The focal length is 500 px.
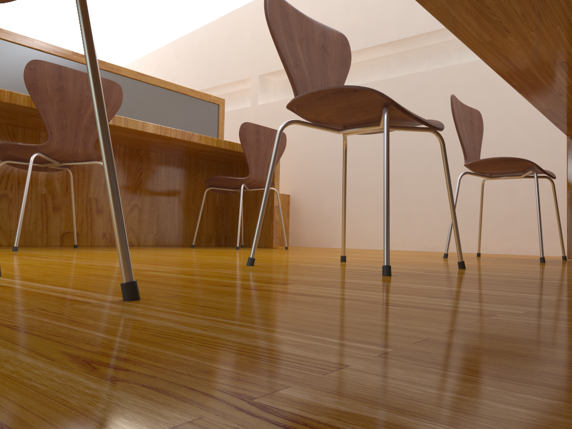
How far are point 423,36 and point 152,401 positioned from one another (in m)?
3.59

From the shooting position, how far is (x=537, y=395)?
0.74ft

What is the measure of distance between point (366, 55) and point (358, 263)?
107 inches

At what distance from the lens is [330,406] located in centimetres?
20

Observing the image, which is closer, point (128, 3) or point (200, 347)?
point (200, 347)

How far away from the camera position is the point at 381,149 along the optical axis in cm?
350

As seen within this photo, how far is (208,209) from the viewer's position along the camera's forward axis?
327cm

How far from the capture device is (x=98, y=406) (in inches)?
7.8

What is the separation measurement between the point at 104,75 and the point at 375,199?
6.32 ft

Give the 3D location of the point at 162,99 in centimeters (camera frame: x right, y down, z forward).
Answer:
(-76, -71, 305)

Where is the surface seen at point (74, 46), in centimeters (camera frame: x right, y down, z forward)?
(-283, -226, 664)

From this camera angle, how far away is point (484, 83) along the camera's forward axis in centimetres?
307

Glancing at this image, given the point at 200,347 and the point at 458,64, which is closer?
the point at 200,347

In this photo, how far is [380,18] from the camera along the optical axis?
3.56 metres

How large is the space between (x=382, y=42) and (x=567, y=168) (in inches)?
68.9

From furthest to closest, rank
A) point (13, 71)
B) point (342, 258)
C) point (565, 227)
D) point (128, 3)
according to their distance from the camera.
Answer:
point (128, 3), point (565, 227), point (13, 71), point (342, 258)

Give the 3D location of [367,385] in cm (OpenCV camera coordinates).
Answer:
(4, 8, 24)

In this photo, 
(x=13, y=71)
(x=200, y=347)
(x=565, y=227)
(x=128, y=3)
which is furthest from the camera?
(x=128, y=3)

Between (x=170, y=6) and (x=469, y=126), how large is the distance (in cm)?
418

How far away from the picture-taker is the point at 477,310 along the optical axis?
1.65 ft

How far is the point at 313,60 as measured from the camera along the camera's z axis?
4.47ft

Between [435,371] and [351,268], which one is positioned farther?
[351,268]

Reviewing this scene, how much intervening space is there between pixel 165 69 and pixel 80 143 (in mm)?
3475
